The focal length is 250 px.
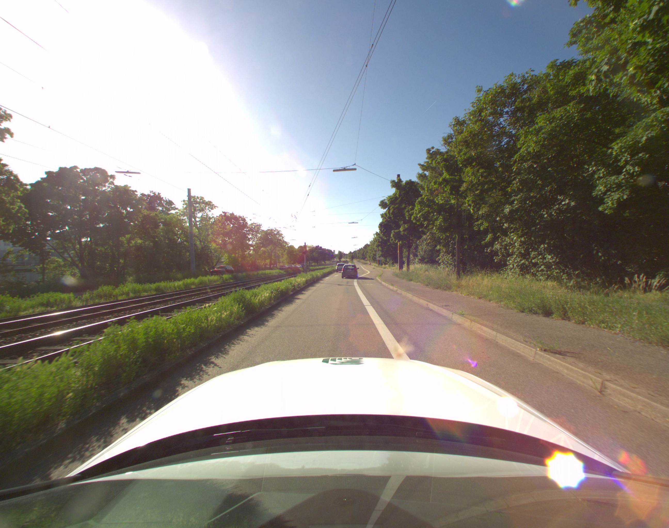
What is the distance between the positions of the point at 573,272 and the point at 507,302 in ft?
22.5

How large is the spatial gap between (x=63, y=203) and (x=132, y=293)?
17.5m

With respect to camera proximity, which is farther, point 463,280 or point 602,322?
point 463,280

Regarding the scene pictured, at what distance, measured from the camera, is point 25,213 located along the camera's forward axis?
13.4 m

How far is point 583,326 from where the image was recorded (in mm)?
5138

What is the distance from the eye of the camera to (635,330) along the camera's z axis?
14.7 feet

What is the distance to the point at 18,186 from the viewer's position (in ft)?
38.2

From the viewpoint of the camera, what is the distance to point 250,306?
24.7 ft

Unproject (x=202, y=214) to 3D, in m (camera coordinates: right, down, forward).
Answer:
(-22.17, -7.77, 40.68)

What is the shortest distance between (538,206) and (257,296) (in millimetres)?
13234

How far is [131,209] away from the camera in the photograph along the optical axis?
26.3 metres

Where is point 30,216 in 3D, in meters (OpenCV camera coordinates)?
(-16.84, -2.48, 13.64)

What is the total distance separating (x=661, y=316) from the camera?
4.93 m

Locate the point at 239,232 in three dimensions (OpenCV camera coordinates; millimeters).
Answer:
(-23332, -6932, 58352)

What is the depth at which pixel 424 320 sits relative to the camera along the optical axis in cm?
673

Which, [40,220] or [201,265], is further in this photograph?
[201,265]

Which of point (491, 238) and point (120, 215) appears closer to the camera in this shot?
point (491, 238)

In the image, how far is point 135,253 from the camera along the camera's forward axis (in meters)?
28.4

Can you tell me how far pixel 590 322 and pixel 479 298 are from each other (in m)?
4.03

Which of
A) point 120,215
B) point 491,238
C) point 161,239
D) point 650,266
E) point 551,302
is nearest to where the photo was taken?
point 551,302

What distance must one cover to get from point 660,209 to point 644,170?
165 cm

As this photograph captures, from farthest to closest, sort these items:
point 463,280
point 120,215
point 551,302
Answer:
point 120,215 → point 463,280 → point 551,302

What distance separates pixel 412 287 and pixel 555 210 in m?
7.10
